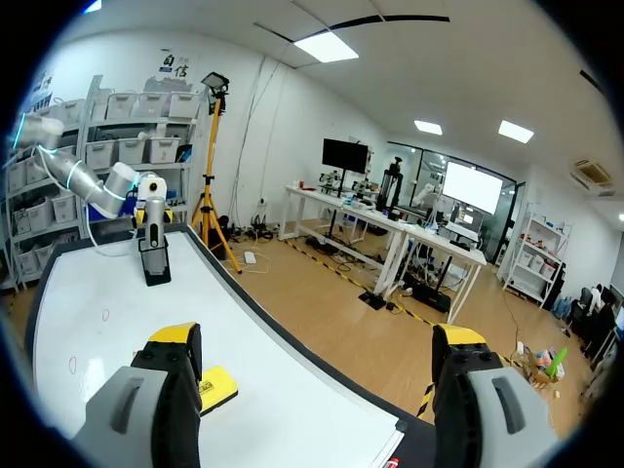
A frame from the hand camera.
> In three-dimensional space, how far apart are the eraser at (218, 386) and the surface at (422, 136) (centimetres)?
Approx. 597.4cm
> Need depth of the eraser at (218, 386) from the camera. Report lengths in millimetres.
Approx. 205mm
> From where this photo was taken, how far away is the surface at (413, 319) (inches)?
Approx. 65.3in
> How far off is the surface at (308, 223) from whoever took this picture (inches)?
Approx. 147.8in
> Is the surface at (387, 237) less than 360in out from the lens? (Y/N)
Y
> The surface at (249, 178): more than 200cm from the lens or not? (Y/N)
Y
